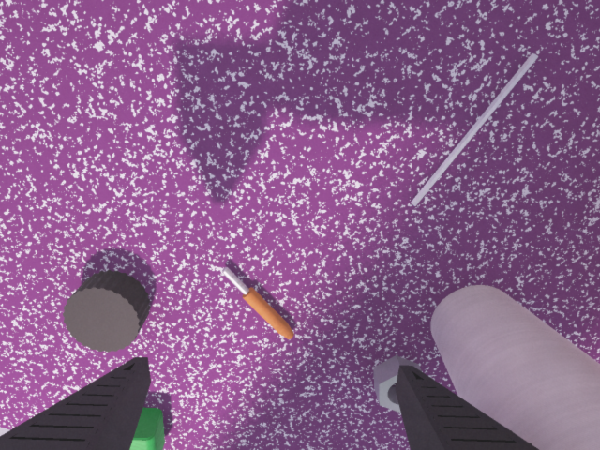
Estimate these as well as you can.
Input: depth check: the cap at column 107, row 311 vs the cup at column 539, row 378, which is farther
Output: The cap is further away.
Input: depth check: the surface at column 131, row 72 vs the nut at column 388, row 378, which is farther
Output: The nut at column 388, row 378 is further away.
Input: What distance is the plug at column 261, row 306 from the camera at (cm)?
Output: It's roughly 20.5 cm from the lens.
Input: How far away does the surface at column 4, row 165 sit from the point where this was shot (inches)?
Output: 7.0 in, roughly.
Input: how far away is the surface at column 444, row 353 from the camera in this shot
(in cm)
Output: Its depth is about 19.8 cm.
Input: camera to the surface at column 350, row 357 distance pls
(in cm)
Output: It's 22.8 cm away.
